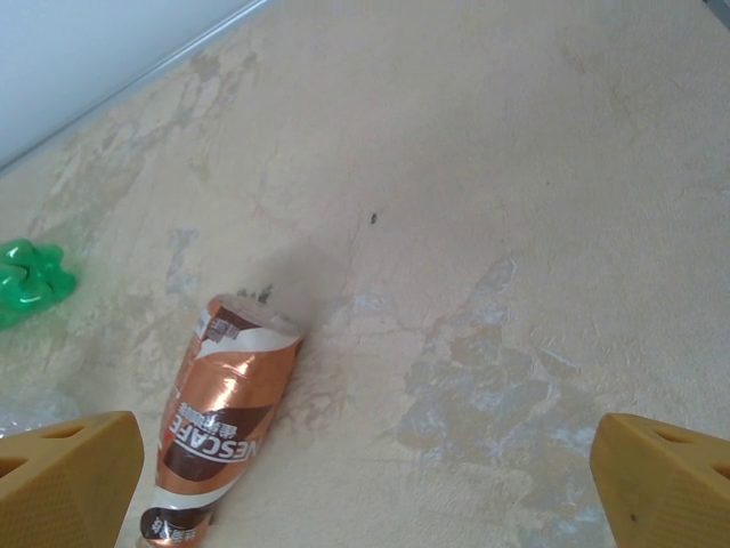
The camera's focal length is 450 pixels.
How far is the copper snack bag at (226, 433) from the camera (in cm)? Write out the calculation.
True size: about 5.4 cm
Edges: (166, 409), (260, 447)
Apparent size = sqrt((260 - 166)^2 + (447 - 409)^2) = 101 px
Depth = focal length * true size / apparent size = 450 * 5.4 / 101 = 24.1 cm
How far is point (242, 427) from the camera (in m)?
0.232
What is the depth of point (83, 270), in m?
0.394
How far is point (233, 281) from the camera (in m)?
0.322
